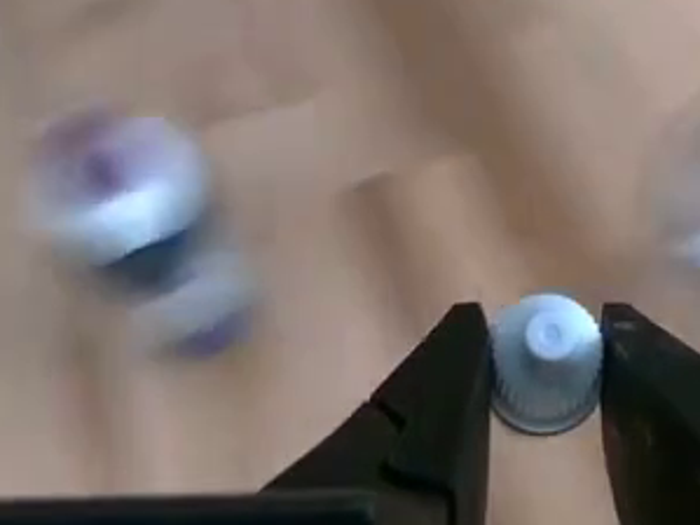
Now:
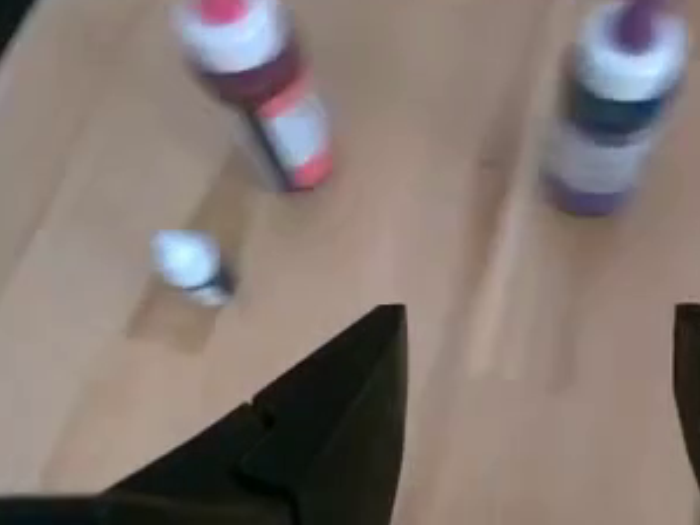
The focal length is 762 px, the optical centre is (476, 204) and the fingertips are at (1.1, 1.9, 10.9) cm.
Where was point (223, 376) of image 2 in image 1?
out of view
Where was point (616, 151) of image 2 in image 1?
[195, 284]
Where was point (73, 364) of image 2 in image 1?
out of view
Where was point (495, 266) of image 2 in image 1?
[140, 452]
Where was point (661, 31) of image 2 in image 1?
[140, 152]
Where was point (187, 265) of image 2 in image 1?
out of view
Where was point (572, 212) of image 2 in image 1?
[201, 354]
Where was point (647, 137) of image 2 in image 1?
[216, 252]
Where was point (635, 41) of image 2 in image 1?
[114, 179]
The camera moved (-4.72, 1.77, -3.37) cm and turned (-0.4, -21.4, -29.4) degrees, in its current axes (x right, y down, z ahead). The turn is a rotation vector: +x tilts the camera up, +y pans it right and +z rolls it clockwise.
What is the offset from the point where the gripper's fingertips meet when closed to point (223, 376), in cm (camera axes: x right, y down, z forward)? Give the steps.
Same point in image 1: out of view, so can't triangulate
Estimated depth ≈ 27.3 cm
Right of the camera = (x − centre x) × depth ÷ focal length = (223 − 476) × 27.3 ÷ 762 = -9.1 cm
Down from the camera = (y − centre y) × depth ÷ focal length = (376 − 204) × 27.3 ÷ 762 = 6.2 cm
Offset = (right, down, depth) − fingertips = (-9.1, 6.2, 27.3) − (1.1, 1.9, 10.9) = (-10.2, 4.3, 16.4) cm
Between the fingers? no
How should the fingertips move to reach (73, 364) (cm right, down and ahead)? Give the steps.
Same point in image 1: out of view, so can't triangulate
Estimated depth ≈ 27.4 cm
Right of the camera = (x − centre x) × depth ÷ focal length = (73 − 476) × 27.4 ÷ 762 = -14.5 cm
Down from the camera = (y − centre y) × depth ÷ focal length = (364 − 204) × 27.4 ÷ 762 = 5.8 cm
Offset = (right, down, depth) − fingertips = (-14.5, 5.8, 27.4) − (1.1, 1.9, 10.9) = (-15.6, 3.9, 16.5) cm
Between the fingers? no
